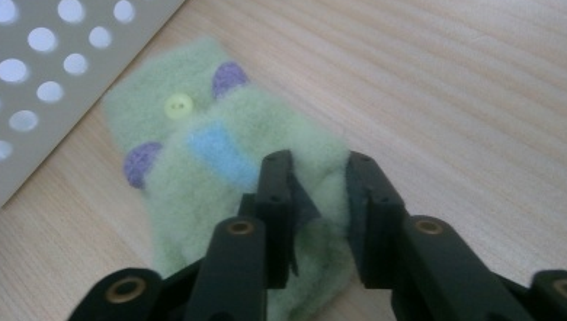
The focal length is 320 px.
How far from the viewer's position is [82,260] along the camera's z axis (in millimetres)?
130

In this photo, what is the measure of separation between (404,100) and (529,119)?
0.04 m

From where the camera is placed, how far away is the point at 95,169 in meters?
0.14

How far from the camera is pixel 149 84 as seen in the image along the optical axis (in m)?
0.12

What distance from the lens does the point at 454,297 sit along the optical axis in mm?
50

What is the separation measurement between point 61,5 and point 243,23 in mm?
72

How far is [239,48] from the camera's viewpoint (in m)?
0.15

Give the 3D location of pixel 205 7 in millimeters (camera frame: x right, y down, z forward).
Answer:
(-39, -77, 157)

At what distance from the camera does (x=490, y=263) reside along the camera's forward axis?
10.5cm

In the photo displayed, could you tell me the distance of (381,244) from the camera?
75 mm

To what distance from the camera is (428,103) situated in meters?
0.12

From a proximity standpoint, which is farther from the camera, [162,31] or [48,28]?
[162,31]

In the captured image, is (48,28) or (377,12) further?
(377,12)

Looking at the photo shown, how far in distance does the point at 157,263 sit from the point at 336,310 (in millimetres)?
56

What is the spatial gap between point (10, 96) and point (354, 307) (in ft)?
0.46

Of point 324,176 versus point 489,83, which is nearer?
point 324,176

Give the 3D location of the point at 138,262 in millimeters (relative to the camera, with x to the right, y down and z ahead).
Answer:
(-57, 40, 124)

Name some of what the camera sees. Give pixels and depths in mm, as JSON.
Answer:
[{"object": "green mitten", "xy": [226, 192], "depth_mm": 96}]
